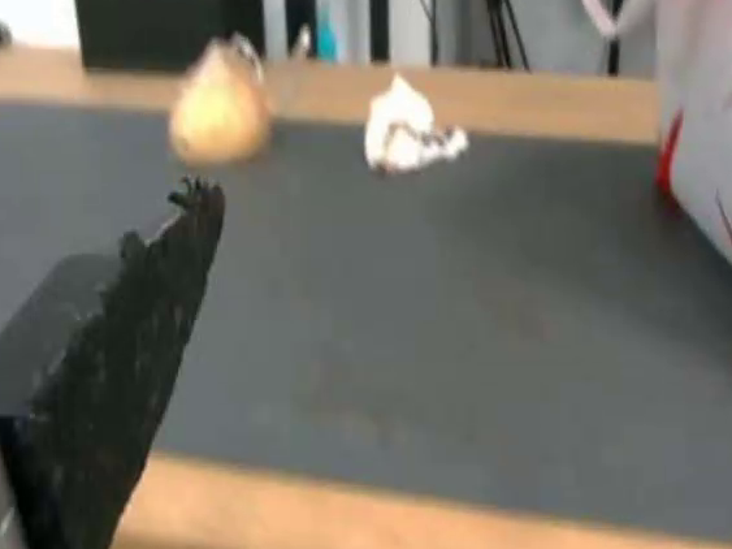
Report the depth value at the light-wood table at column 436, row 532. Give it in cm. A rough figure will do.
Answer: 26 cm.
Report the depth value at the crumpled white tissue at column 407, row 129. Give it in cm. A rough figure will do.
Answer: 55 cm.
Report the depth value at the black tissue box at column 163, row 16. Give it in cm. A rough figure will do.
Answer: 80 cm.
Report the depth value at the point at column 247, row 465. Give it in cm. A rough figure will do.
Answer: 29 cm.
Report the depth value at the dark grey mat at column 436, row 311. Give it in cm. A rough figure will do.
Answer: 37 cm.
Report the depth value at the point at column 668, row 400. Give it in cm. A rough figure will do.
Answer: 30 cm.
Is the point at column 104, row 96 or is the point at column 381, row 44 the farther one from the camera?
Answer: The point at column 381, row 44.
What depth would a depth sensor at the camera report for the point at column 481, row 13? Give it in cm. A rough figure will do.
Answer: 290 cm.
